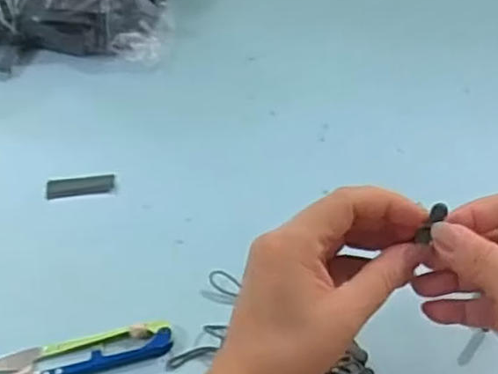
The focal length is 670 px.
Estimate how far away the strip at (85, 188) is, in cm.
50.9
